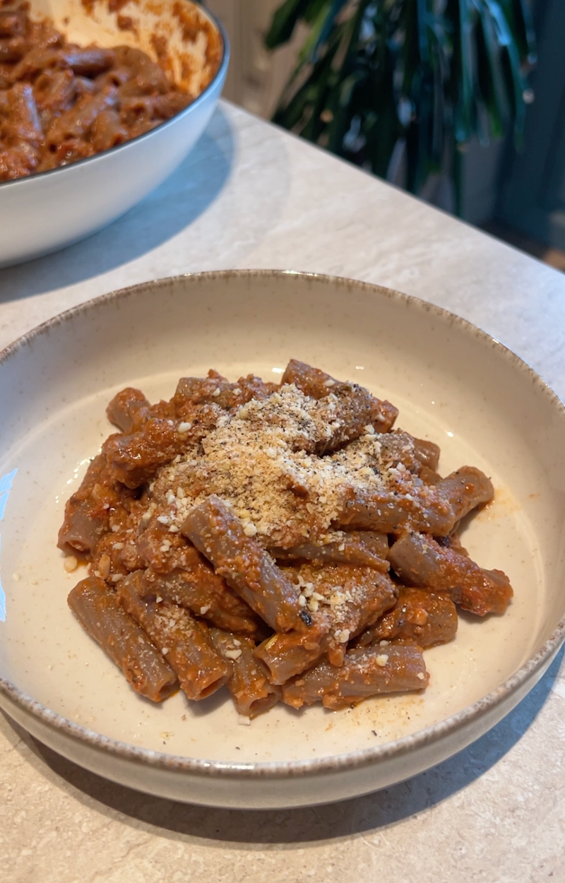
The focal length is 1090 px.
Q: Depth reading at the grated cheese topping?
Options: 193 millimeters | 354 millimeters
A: 354 millimeters
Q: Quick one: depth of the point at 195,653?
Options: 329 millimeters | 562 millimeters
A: 329 millimeters
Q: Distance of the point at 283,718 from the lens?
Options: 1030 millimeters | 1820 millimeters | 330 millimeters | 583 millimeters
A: 330 millimeters
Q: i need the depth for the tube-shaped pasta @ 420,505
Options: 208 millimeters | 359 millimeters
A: 359 millimeters
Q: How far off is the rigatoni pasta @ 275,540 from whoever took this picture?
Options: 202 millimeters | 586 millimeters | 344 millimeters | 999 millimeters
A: 344 millimeters
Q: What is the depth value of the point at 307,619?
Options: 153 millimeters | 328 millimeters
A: 328 millimeters
